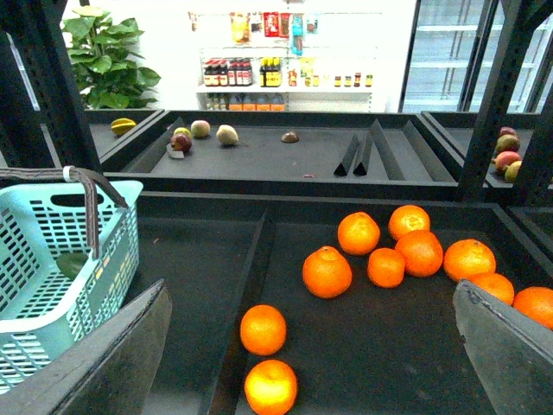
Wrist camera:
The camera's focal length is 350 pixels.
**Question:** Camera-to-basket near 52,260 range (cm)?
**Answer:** 74.8 centimeters

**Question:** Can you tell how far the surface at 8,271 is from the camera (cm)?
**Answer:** 65.8 centimeters

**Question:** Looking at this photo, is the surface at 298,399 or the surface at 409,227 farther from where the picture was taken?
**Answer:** The surface at 409,227

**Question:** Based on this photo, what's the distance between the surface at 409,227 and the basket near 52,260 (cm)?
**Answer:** 79.3 centimeters

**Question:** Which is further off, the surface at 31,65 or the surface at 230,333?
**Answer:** The surface at 31,65

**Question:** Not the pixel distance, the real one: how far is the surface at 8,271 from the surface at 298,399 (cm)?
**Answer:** 59.4 centimeters

